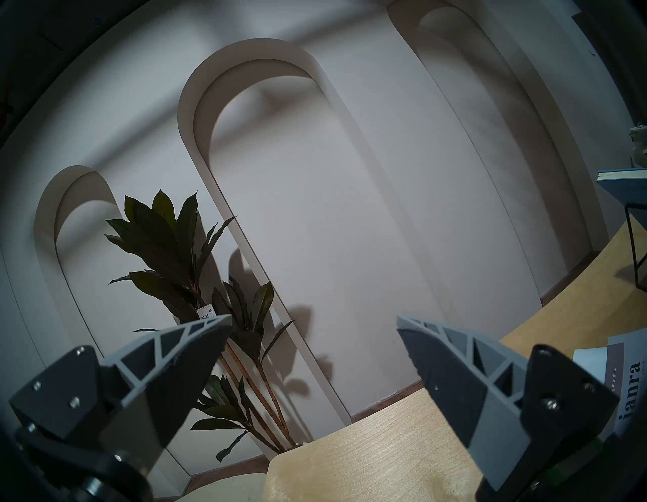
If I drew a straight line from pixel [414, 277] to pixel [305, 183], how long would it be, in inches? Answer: 32.1 in
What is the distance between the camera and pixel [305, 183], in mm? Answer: 1366 mm
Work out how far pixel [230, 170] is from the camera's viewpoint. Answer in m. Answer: 1.370 m
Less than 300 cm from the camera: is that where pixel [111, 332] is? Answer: Yes
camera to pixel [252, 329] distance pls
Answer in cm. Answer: 110.6 cm
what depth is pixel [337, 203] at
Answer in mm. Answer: 1368 mm
